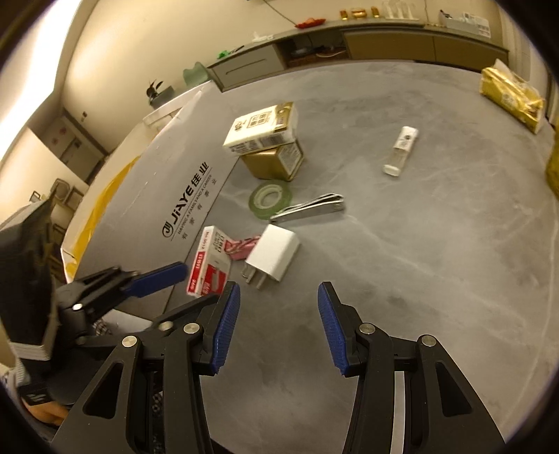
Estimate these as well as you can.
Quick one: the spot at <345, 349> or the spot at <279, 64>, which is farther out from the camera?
The spot at <279, 64> is the more distant one.

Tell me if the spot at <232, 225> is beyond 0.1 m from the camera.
yes

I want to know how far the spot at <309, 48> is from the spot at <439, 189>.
I get 1.679 m.

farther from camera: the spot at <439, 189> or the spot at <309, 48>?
That's the spot at <309, 48>.

